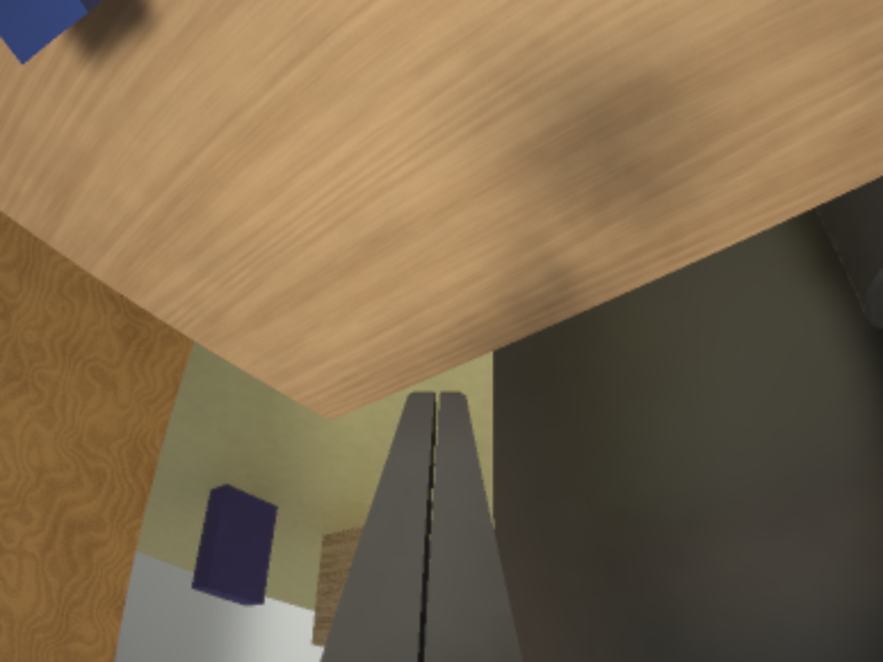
Tell me the sideways distance I'd have to cover to line up with the point at column 863, row 94.
[1] right by 17 cm
[2] left by 17 cm
Answer:
1
Tell the distance of the fingers tips to the point at column 594, row 60.
[1] 58 cm
[2] 16 cm
[3] 8 cm
[4] 30 cm
Answer:
2
Estimate the camera's range to the point at column 863, row 94.
[1] 8 cm
[2] 22 cm
[3] 13 cm
Answer:
2
